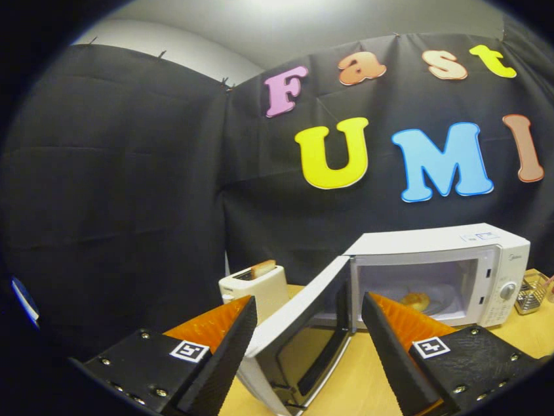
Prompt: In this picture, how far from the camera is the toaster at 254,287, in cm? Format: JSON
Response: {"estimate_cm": 51.3}

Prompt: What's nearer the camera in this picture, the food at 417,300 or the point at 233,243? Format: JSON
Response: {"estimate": "food at 417,300"}

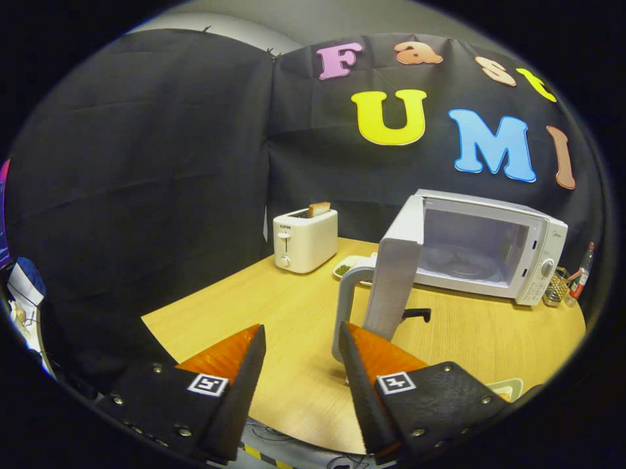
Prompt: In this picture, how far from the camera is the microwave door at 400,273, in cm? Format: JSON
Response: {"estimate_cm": 12.7}

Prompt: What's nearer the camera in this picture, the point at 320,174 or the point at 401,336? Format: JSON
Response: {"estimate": "point at 401,336"}

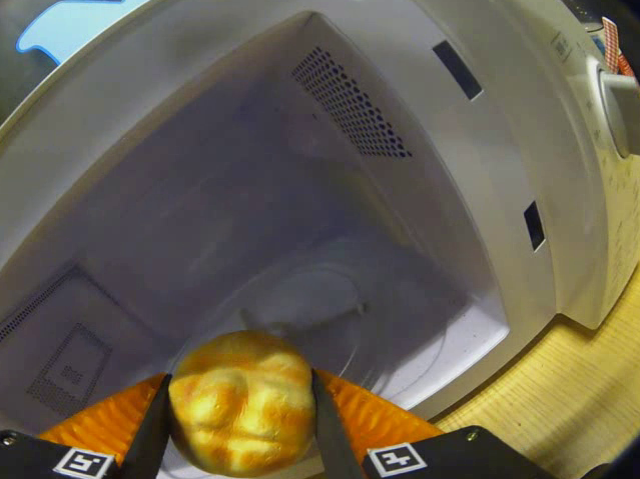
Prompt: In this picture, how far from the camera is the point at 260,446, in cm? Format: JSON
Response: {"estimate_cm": 9.5}

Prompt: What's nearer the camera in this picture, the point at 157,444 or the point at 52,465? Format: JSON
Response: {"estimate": "point at 52,465"}

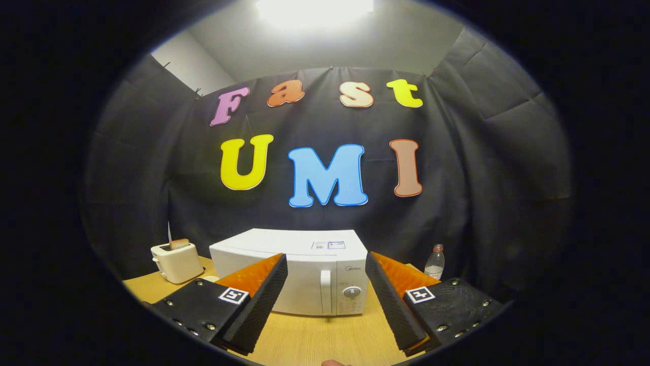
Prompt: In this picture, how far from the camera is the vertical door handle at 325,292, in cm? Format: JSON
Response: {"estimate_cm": 29.7}

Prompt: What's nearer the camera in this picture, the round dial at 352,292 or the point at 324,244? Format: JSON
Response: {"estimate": "round dial at 352,292"}

